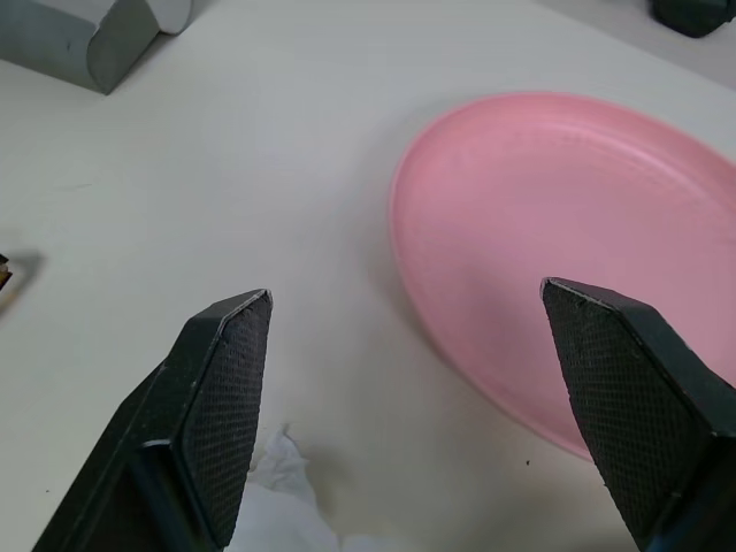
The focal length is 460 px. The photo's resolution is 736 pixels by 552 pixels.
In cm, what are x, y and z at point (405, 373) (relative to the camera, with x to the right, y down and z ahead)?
(1.5, 3.4, 15.9)

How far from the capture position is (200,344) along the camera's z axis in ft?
0.23

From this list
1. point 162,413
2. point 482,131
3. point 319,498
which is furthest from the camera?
point 482,131

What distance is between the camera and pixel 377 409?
0.497 feet

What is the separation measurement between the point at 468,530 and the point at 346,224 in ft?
0.41

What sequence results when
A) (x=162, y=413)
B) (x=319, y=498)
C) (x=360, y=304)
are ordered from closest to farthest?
(x=162, y=413), (x=319, y=498), (x=360, y=304)

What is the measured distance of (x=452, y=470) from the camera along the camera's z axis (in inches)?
5.56

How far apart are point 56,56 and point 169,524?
0.26 meters

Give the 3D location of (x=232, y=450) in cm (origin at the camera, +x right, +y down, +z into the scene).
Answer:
(-2.1, 2.9, 7.4)

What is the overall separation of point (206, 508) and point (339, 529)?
0.08 m

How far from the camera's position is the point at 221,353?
0.07 meters

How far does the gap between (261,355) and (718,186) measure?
0.25 metres

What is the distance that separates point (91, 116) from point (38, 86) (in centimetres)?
3.8

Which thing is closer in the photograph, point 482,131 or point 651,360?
point 651,360

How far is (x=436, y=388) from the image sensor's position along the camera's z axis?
0.16m

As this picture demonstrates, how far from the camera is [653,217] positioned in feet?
0.74

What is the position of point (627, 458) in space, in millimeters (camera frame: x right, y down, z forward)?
(42, 29, 71)

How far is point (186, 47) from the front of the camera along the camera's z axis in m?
0.27

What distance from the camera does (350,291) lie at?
0.18 m

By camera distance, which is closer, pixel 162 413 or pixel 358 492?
pixel 162 413

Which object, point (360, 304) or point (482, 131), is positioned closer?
point (360, 304)

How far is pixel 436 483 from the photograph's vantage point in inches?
5.52
